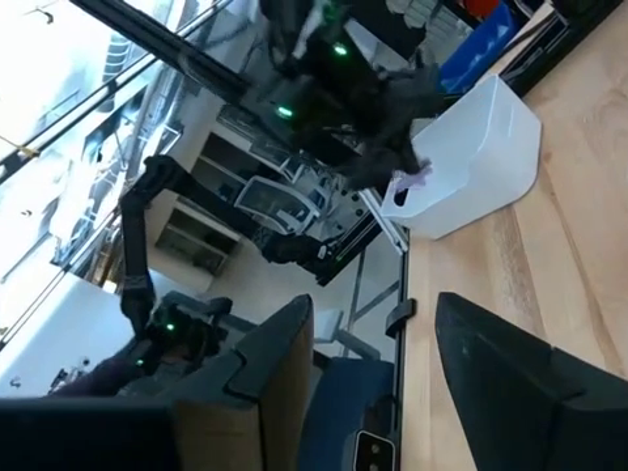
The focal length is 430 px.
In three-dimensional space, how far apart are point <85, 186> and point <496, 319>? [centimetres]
482.6 centimetres.
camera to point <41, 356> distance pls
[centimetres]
377.6 centimetres.
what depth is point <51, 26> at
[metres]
3.250 metres.
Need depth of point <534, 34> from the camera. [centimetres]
57.9 centimetres.
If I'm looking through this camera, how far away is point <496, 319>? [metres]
0.086 metres.
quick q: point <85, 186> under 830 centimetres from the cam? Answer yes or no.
Yes.
